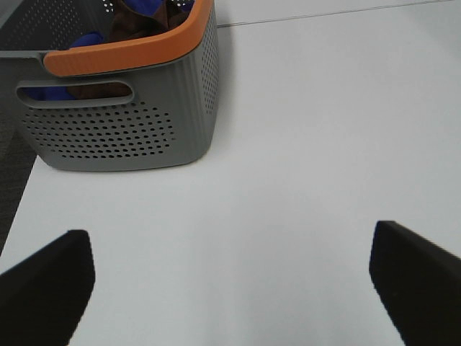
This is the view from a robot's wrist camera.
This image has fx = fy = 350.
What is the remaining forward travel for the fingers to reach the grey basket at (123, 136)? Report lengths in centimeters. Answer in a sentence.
The grey basket at (123, 136) is 29.4 cm ahead.
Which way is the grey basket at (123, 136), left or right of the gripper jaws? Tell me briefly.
From what I can see, left.
